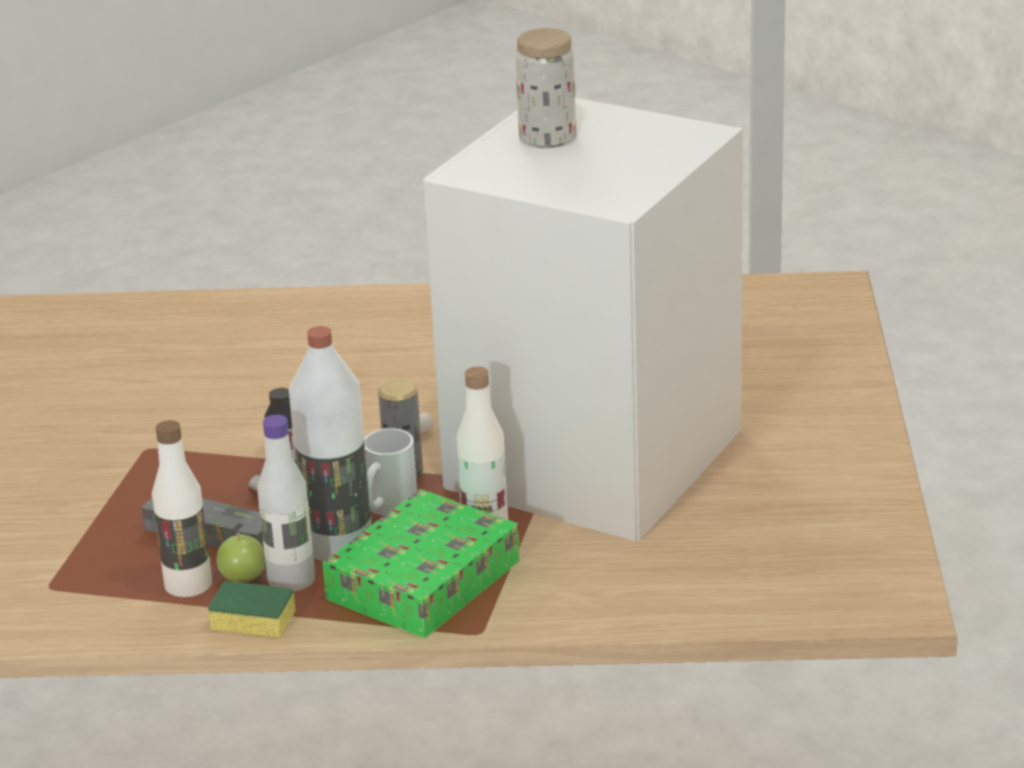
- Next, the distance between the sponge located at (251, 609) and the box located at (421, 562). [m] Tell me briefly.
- 0.22 metres
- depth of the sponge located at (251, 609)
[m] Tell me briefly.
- Depth: 2.90 metres.
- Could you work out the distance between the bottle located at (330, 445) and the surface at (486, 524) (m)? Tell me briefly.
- Around 0.22 metres.
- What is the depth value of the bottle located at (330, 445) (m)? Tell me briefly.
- It's about 2.96 metres away.
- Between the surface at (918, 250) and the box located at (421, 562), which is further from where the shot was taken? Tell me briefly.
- The surface at (918, 250) is more distant.
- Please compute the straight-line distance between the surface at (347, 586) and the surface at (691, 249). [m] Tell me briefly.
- Just about 0.60 metres.
